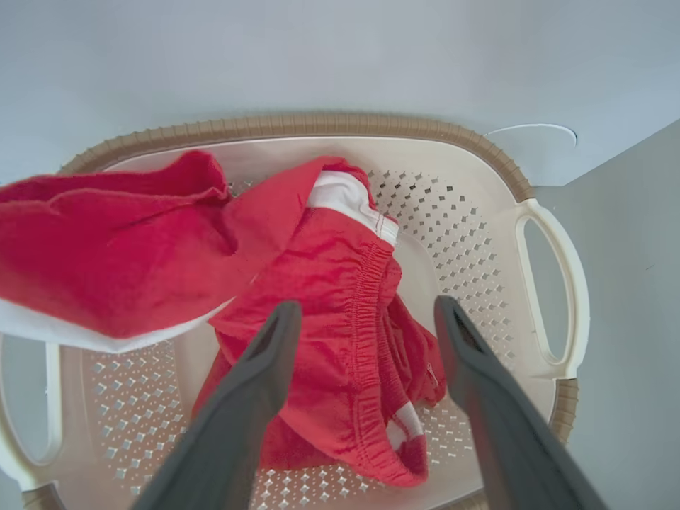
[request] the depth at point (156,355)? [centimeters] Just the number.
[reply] 26.4
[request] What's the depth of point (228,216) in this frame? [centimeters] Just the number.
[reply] 19.9
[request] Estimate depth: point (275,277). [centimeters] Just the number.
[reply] 21.0
